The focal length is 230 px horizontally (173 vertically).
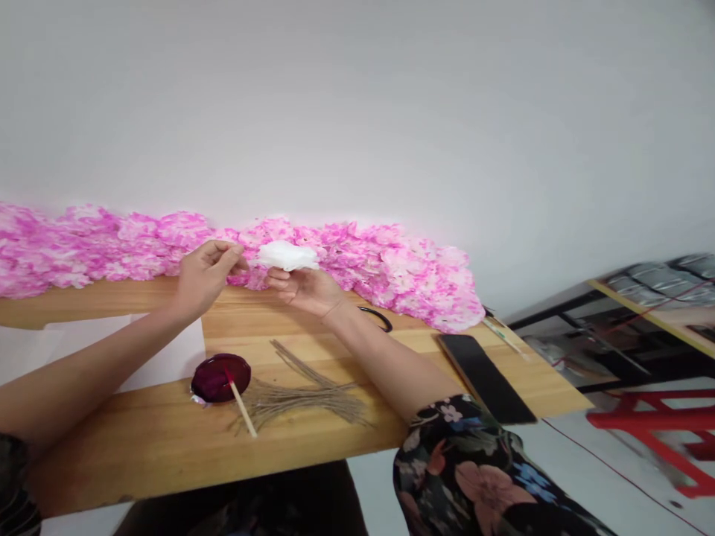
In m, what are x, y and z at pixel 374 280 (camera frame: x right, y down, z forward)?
(0.030, 0.034, 0.501)

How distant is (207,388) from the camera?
22.5cm

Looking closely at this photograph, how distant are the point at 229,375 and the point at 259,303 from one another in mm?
159

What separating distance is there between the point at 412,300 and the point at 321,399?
0.277 meters

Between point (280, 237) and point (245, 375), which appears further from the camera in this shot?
point (280, 237)

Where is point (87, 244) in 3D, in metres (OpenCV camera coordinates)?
(-0.380, -0.045, 0.242)

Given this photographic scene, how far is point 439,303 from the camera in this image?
19.71 inches

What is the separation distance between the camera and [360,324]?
0.328 meters

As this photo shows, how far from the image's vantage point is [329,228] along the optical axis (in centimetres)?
40.7

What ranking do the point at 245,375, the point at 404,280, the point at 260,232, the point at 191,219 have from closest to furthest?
the point at 245,375 < the point at 191,219 < the point at 260,232 < the point at 404,280

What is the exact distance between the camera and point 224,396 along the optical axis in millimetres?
240

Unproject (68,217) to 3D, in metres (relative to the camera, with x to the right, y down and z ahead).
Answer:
(-0.377, -0.090, 0.217)

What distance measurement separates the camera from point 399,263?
1.510 feet

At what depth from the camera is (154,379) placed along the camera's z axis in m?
0.225

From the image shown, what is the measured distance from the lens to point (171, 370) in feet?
0.792

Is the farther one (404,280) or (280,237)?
(404,280)

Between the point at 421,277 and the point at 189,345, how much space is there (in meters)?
0.420

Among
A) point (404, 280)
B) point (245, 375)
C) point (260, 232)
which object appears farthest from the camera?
point (404, 280)

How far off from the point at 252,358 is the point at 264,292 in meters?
0.149

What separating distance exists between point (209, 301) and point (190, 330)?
118 mm

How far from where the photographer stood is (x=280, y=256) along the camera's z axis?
249 mm

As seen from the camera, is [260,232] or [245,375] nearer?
[245,375]

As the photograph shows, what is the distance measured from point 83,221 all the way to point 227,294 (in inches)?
9.74
